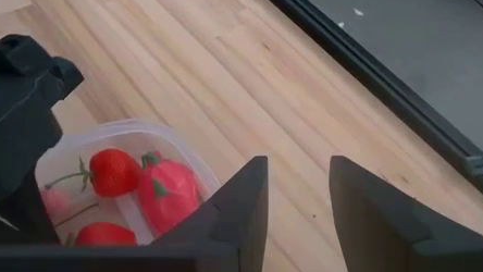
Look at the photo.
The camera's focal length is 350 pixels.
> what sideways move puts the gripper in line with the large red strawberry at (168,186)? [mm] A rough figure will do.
89 left
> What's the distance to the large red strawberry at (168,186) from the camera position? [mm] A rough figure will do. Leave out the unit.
266
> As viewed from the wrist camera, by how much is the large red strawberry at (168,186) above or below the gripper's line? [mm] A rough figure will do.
94 down
